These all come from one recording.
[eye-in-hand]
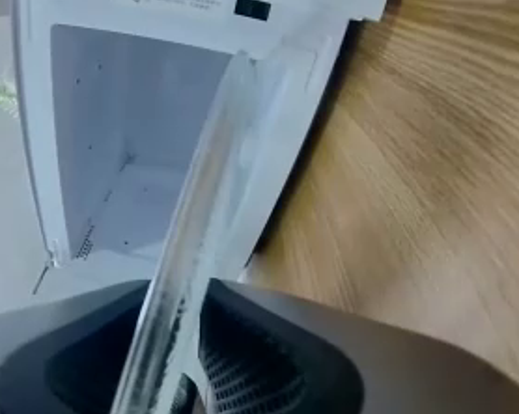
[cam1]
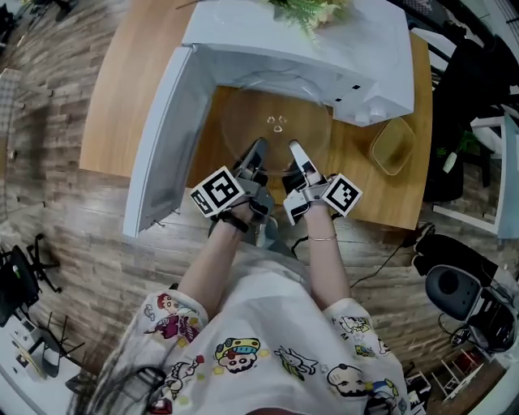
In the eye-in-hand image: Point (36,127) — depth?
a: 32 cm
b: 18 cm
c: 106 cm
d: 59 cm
b
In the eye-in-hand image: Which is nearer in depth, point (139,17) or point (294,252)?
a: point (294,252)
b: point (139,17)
b
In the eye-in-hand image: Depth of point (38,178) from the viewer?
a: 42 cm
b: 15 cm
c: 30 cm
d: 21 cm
d
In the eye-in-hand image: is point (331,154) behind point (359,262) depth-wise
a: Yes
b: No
a
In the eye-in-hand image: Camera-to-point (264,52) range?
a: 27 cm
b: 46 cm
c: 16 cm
c
